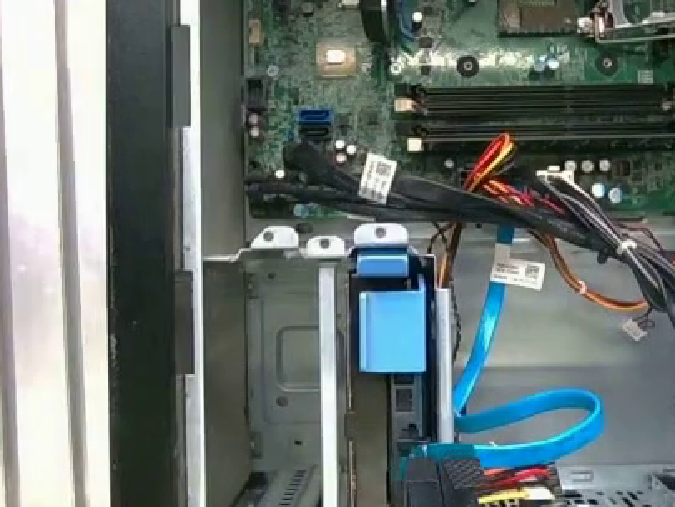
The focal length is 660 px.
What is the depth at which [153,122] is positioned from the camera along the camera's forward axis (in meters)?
0.20

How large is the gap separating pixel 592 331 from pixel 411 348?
0.19 metres

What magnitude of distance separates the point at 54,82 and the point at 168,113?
0.22 meters

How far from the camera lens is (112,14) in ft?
0.66

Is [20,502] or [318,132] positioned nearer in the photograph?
[318,132]

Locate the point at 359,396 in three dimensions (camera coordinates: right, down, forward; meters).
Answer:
(0.008, 0.046, 0.217)

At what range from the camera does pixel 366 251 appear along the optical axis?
21.3cm

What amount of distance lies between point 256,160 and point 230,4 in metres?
0.08

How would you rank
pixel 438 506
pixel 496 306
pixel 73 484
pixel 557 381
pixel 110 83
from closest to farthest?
pixel 438 506 < pixel 110 83 < pixel 496 306 < pixel 557 381 < pixel 73 484

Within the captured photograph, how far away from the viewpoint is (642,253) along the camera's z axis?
0.28 m

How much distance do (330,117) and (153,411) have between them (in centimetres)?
19.5

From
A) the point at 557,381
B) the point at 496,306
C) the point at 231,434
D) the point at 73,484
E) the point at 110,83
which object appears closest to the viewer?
the point at 110,83

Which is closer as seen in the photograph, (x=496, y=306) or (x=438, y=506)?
(x=438, y=506)

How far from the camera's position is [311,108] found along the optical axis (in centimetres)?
35.2

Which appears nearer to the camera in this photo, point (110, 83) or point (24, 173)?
point (110, 83)

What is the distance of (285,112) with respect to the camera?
1.161ft

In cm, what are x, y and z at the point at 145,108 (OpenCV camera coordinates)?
(-5.7, -4.3, 20.0)

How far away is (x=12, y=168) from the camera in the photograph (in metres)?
0.39

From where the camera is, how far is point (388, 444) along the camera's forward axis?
217mm

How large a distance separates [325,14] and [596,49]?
14.7 cm

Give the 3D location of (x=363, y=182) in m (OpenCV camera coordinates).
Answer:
(0.011, -0.030, 0.279)

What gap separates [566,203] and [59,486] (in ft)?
1.04

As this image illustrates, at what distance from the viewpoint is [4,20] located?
38.9cm
